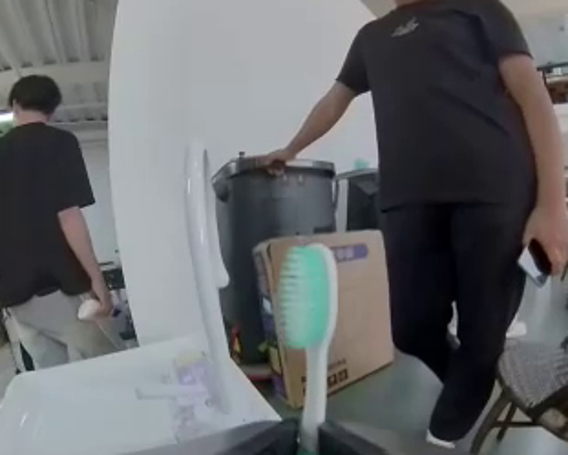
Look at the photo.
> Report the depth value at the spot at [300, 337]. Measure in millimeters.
96 millimeters.
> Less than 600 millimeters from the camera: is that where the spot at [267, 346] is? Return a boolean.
False
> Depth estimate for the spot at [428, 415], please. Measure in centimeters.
81.5 centimeters.
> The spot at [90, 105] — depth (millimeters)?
3035 millimeters.
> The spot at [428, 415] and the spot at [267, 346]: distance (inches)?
28.2 inches.
